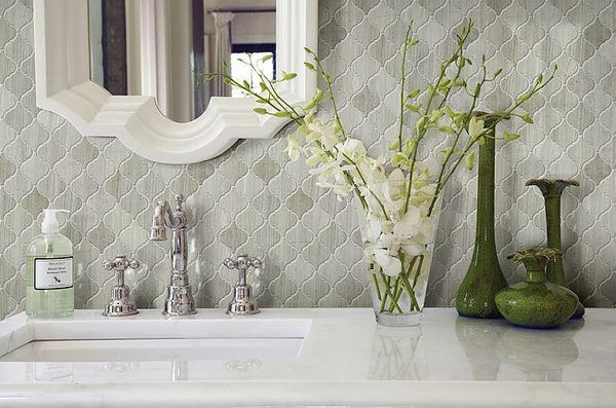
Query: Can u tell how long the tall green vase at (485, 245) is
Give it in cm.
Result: 35.0 centimeters
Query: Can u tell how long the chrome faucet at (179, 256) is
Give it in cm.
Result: 21.0 centimeters
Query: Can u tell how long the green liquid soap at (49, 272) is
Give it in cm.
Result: 19.6 centimeters
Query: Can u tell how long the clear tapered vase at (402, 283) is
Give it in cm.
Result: 23.2 centimeters
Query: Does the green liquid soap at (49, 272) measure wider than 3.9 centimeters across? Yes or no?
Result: Yes
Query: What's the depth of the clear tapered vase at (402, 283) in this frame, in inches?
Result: 76.5 inches
